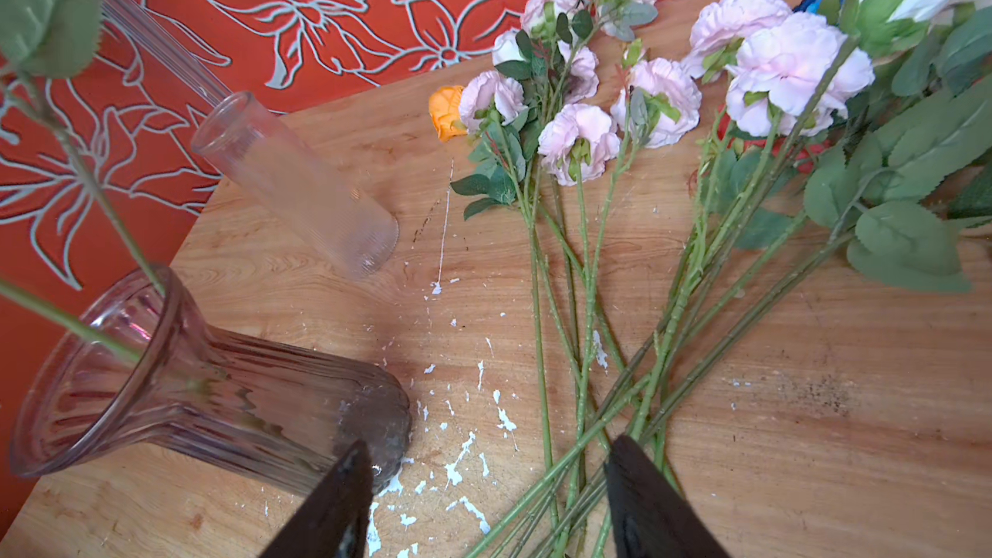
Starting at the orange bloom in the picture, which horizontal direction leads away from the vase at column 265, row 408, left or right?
Right.
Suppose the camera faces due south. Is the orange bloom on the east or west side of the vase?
West.
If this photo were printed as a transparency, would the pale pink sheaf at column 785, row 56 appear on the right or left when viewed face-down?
Left.
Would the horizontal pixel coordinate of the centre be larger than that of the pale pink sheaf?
No.
